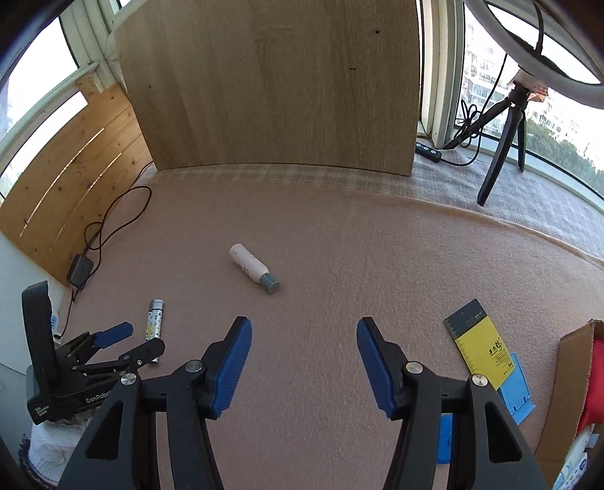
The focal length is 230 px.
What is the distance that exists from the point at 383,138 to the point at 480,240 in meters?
0.18

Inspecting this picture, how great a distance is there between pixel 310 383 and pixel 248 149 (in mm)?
357

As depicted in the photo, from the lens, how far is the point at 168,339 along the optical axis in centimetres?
23.6

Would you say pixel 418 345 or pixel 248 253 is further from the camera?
pixel 248 253

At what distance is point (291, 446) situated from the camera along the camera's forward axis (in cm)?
16.1

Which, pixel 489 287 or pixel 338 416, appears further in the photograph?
pixel 489 287

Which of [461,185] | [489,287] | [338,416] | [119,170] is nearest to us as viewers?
[338,416]

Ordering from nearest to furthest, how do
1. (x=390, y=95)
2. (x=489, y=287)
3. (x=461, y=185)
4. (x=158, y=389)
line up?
(x=158, y=389) → (x=489, y=287) → (x=390, y=95) → (x=461, y=185)

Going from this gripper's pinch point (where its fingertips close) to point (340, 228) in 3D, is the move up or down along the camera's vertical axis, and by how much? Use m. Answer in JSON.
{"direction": "up", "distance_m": 0.075}

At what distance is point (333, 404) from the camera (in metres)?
0.18

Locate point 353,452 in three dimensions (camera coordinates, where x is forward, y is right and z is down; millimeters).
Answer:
(149, 44, 167)

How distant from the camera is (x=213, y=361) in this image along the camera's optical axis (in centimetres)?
7.8

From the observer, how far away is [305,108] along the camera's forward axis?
273 mm

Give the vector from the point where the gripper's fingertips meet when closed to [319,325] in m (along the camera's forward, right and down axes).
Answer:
(0.088, 0.014, 0.024)

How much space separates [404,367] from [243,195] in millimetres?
325

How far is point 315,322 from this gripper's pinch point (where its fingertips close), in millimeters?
94

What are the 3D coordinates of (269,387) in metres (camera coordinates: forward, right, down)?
(0.194, -0.032, 0.117)

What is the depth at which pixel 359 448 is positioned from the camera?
15.1 cm

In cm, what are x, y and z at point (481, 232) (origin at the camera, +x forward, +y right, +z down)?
(23.1, 22.5, -3.8)

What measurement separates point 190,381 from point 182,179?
1.474 feet

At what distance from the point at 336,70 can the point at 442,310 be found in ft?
1.00

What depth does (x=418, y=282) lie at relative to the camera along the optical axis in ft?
0.72

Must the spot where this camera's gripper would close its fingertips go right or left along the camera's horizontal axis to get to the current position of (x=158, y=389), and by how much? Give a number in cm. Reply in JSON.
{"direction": "left", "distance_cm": 5.4}

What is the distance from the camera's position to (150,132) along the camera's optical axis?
37.5cm

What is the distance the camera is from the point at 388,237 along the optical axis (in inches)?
9.93

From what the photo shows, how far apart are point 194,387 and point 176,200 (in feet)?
1.30

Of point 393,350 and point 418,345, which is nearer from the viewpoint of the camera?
point 393,350
